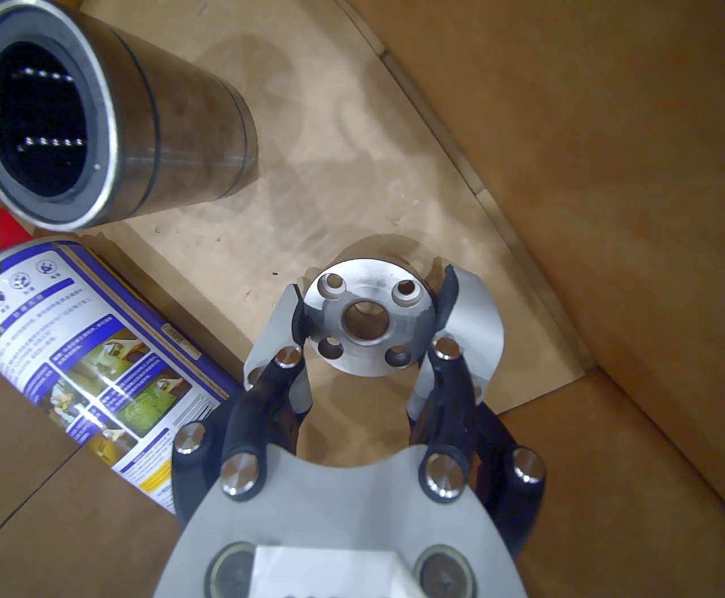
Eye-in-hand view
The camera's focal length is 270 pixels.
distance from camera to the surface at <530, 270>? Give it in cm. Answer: I'd say 11.7 cm.
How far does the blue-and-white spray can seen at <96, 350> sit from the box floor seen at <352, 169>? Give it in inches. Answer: The distance is about 5.2 in.
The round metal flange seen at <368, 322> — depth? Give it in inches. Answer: Maybe 4.4 in.
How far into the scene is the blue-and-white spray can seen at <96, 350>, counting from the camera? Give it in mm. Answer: The blue-and-white spray can seen at <96, 350> sits about 111 mm away.
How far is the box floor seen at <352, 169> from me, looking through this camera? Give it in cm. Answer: 11.3 cm, roughly.
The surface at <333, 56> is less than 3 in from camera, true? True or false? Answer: false
